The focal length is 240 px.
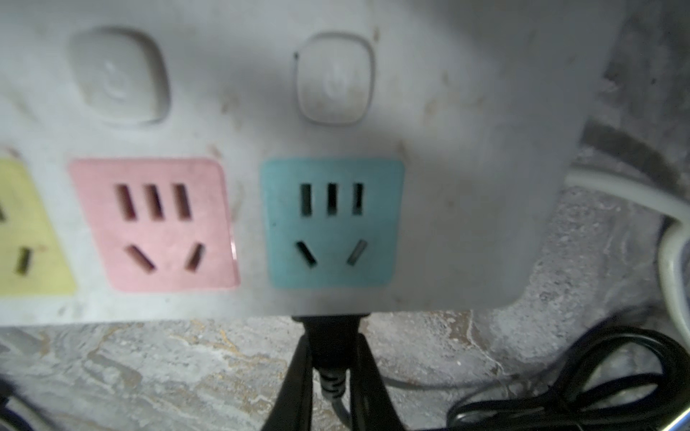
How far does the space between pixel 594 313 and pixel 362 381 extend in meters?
0.143

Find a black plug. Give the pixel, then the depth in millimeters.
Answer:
(330,346), 74 millimeters

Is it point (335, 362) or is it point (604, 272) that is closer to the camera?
point (335, 362)

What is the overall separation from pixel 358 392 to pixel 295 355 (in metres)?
0.021

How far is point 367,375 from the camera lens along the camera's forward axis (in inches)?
2.47

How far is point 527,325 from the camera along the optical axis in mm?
124

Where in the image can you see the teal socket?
[332,224]

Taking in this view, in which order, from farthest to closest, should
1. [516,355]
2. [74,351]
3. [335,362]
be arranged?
[516,355], [74,351], [335,362]

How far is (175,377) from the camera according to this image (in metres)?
0.120

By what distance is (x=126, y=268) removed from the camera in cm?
5.5

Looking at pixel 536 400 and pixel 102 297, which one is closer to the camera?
pixel 102 297

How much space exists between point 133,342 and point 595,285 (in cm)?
22.0

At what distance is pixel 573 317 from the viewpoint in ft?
0.407

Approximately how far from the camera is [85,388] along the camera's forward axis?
119 mm

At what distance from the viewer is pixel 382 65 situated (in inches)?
1.93

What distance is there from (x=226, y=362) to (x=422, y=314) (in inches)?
3.84

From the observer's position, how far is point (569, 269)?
0.370 ft

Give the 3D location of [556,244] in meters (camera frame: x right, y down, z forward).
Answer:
(0.099, 0.014, 0.107)

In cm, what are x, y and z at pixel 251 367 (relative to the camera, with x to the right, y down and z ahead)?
(-4.2, 7.3, 12.1)
